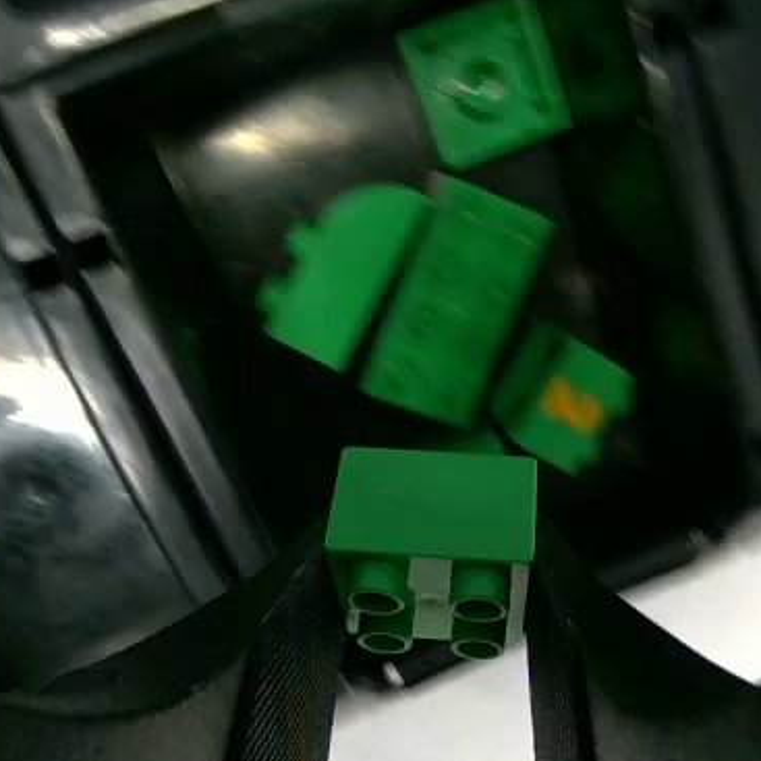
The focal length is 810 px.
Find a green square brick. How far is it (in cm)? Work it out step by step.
Position in the image: (482, 69)
Edge pixels: (462, 11), (513, 149)
Apparent size = √((513 - 462)² + (149 - 11)²) = 147 px
Actual size ≈ 3.4 cm
Distance = focal length · actual size / apparent size = 810 · 3.4 / 147 = 18.7 cm
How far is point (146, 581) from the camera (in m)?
0.242
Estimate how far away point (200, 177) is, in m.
0.213
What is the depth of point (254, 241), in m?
0.220
